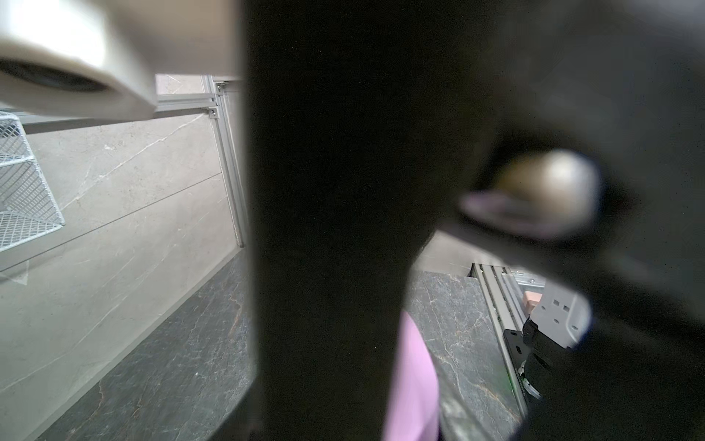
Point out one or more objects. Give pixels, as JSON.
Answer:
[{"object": "lilac strip", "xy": [412, 381]}]

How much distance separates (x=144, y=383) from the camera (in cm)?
43.0

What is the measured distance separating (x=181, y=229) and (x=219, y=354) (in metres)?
0.309

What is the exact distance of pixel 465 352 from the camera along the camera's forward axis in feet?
1.553

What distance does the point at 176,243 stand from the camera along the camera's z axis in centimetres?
61.0

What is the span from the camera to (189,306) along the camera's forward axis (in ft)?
1.915

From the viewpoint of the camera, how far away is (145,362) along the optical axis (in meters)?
0.462

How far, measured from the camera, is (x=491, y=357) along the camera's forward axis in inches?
18.29

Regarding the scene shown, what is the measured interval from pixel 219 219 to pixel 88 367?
0.389 meters

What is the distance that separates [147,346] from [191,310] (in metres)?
0.095

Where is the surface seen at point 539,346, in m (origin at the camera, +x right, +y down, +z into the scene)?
(0.275, 0.189, 0.360)

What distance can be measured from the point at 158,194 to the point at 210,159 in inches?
6.87

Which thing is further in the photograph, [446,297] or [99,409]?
[446,297]

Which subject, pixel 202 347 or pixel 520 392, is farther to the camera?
pixel 202 347

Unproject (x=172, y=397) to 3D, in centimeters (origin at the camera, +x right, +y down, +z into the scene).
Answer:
(-30.2, 29.5, 41.1)

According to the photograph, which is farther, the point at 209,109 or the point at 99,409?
the point at 209,109

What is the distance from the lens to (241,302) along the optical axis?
23.40 inches

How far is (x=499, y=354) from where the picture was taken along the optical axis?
18.43 inches
